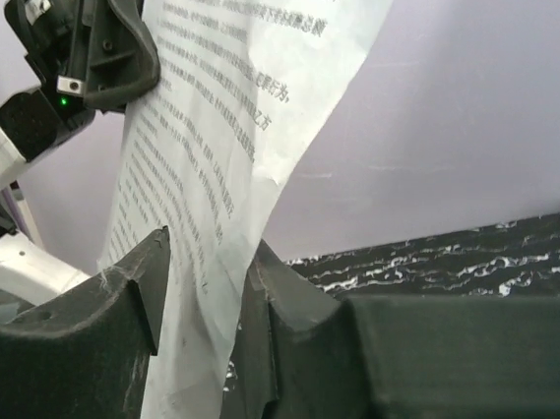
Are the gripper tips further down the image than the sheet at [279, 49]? yes
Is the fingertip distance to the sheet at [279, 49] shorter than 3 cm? no
